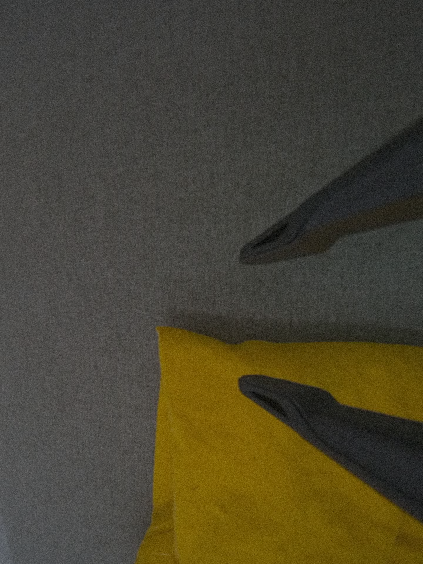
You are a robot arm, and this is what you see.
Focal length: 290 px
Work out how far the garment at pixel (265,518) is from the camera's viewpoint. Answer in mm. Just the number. 130
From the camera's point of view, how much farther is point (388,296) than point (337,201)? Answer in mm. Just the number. 72
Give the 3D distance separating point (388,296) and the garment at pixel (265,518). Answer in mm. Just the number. 128
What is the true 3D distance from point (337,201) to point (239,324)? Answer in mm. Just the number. 103
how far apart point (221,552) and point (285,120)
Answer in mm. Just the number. 228
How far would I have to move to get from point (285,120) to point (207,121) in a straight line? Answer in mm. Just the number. 43
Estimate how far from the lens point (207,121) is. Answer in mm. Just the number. 172
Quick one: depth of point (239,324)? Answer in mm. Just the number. 164
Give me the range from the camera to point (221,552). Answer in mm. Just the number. 133
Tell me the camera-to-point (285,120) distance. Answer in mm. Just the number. 158
